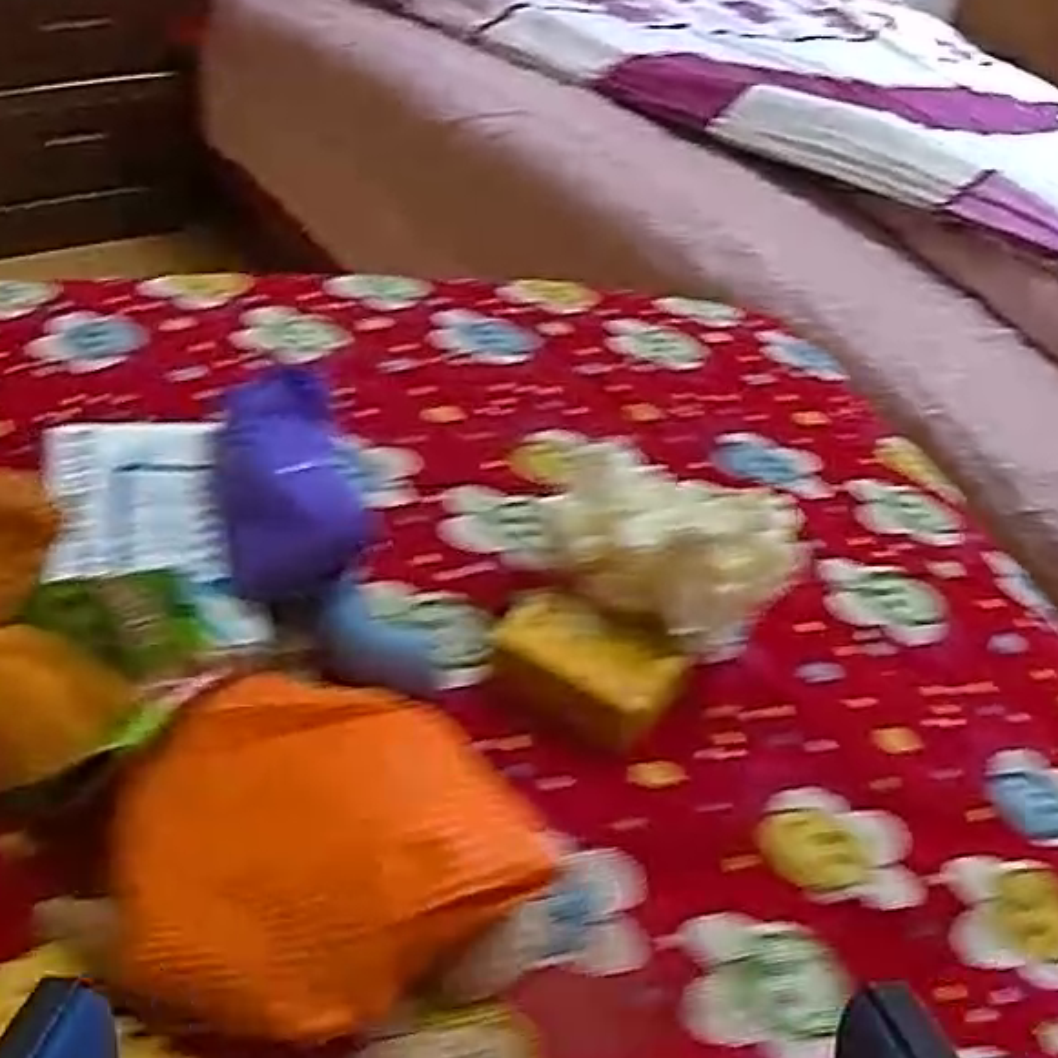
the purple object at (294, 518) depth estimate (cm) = 25.8
